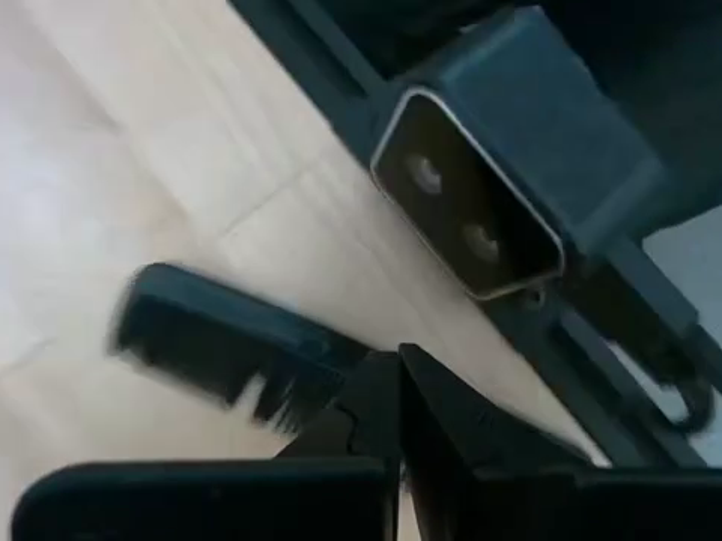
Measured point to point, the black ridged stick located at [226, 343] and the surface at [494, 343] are 67 millimetres apart.
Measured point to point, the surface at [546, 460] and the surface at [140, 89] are 127 millimetres apart.
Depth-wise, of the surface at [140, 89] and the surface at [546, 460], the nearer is the surface at [546, 460].
